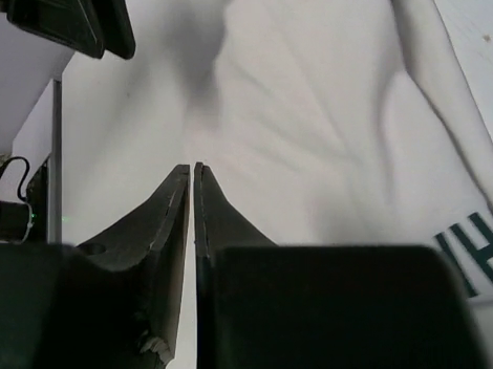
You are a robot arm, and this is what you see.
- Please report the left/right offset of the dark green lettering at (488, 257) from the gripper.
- 12.2 centimeters to the right
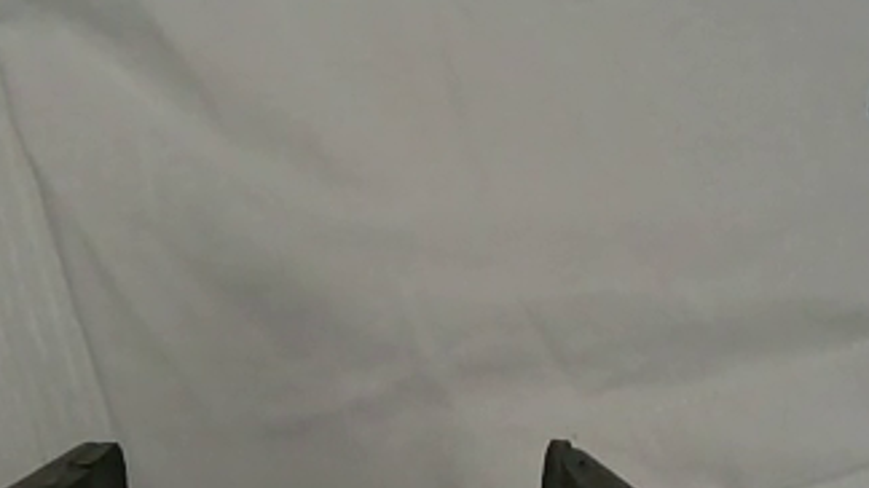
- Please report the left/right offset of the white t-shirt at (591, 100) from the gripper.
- 5.4 centimeters to the right
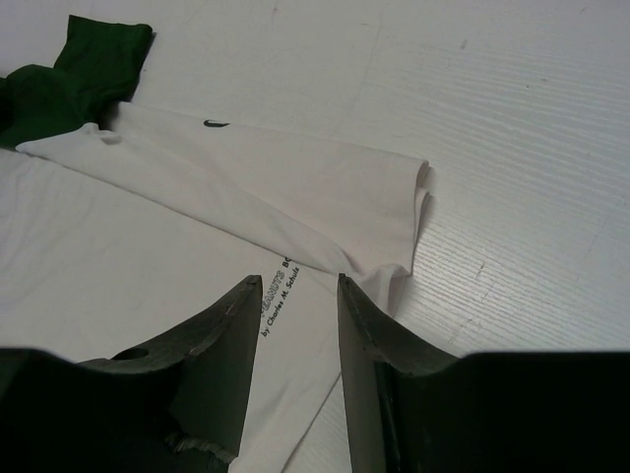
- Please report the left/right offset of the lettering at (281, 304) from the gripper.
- 2.0 centimeters to the left
